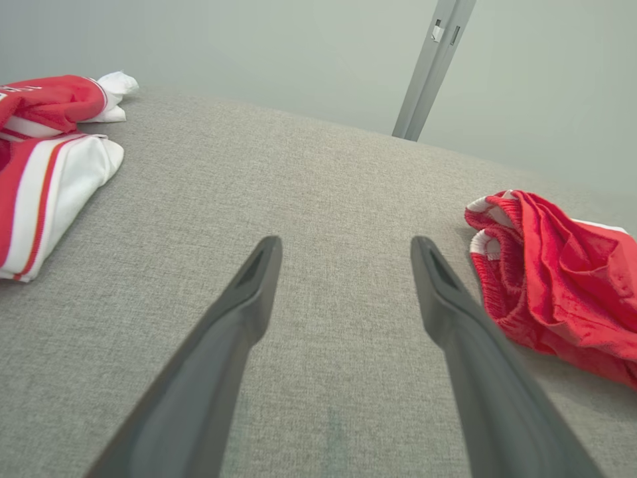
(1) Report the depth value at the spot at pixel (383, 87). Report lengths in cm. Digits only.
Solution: 68.0
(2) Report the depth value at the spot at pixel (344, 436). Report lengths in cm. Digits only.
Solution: 15.2
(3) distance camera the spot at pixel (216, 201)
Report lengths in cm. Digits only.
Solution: 24.3
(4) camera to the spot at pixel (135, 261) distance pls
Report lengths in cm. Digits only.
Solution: 19.3
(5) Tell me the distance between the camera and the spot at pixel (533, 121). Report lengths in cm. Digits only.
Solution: 71.6
